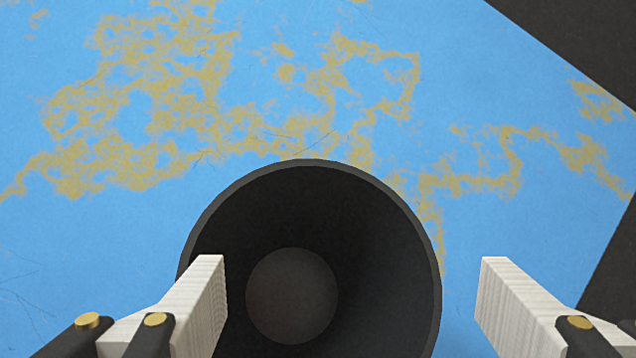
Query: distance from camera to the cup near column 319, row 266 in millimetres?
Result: 233mm, roughly.
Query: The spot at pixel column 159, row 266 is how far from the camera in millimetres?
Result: Depth: 224mm.
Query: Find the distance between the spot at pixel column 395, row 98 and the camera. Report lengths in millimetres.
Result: It's 287mm away.
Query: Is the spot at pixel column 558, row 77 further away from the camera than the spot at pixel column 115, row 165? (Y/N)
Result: Y.
